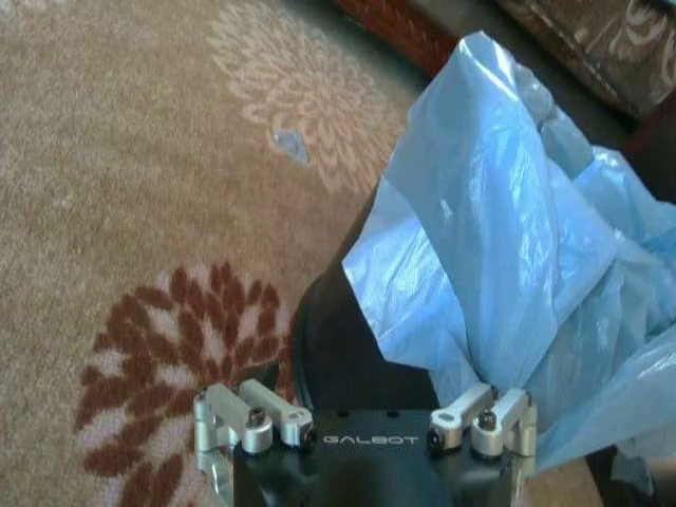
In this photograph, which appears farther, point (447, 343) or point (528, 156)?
point (447, 343)

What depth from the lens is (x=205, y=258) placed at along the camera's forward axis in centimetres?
36.7

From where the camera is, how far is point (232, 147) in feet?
1.547

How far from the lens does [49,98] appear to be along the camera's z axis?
362mm

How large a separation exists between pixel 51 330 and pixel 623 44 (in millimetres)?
1093

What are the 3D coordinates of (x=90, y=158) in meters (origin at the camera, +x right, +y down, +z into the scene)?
(-0.260, -0.076, 0.353)

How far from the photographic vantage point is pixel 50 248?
0.962 feet

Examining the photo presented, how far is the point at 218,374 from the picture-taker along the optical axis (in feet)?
1.034

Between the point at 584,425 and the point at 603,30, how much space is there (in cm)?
88.0

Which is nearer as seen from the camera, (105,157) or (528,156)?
(528,156)

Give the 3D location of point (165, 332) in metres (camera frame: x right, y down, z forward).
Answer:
(-0.159, 0.051, 0.308)

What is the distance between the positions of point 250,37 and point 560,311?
0.643m

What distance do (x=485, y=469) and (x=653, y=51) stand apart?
3.501 feet

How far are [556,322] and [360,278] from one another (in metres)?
0.108

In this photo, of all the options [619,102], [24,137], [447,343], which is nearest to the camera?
[447,343]

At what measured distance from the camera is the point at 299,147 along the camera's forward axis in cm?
55.0

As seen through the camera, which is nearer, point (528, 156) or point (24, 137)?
point (528, 156)

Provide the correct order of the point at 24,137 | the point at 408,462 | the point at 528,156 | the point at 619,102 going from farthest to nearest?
the point at 619,102 → the point at 24,137 → the point at 528,156 → the point at 408,462

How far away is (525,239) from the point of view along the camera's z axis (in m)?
0.164

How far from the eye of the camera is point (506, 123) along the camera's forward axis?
0.180 metres

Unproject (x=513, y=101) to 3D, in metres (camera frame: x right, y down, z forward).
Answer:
(0.092, -0.062, 0.183)

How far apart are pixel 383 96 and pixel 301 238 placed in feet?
1.603

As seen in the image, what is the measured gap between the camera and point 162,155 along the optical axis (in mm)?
402
